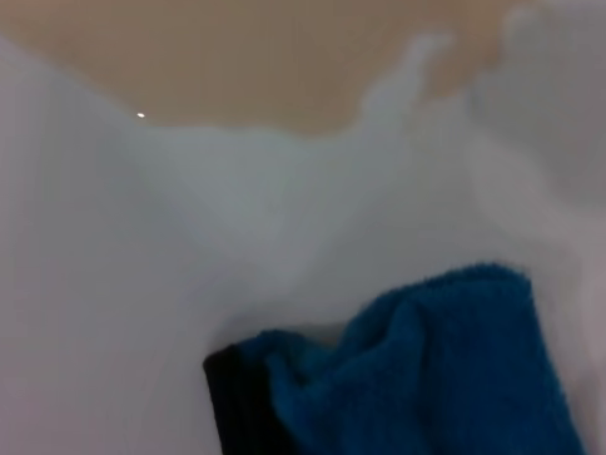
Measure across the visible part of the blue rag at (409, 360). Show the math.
Actual size ≈ 9.3 cm
Edges: (205, 360), (549, 360)
Size in the image = 549 − 205 = 344 px
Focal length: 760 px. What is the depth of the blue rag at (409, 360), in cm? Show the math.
Depth = focal length × actual size ÷ size in the image = 760 × 9.3 ÷ 344 = 20.5 cm
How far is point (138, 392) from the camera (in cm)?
21.9
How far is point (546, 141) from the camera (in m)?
0.210
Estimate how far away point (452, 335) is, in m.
0.204
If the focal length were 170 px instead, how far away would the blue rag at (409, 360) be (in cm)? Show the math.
Depth = focal length × actual size ÷ size in the image = 170 × 9.3 ÷ 344 = 4.6 cm
